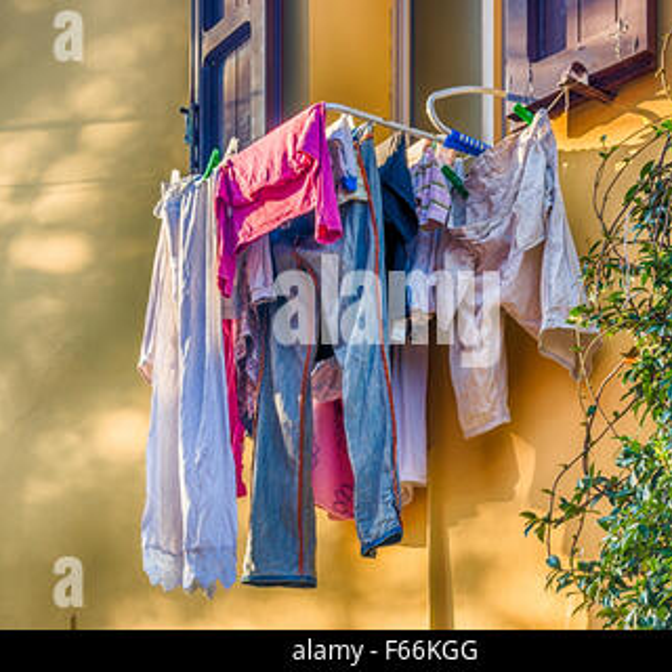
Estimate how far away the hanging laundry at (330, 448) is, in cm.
298.2
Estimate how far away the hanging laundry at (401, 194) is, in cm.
283.4
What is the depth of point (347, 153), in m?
2.699
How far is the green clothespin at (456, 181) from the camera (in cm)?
285.0
